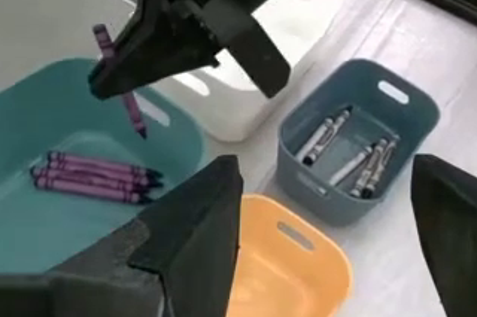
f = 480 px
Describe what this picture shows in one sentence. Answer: Black robot grippers are working over several colored plastic bins on a light surface, with one holding a purple crayon above a teal bin that has more purple crayons in it.
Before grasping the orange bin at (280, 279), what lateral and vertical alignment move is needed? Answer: 1.1 cm left; 20.2 cm down
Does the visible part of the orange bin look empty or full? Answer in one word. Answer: Empty
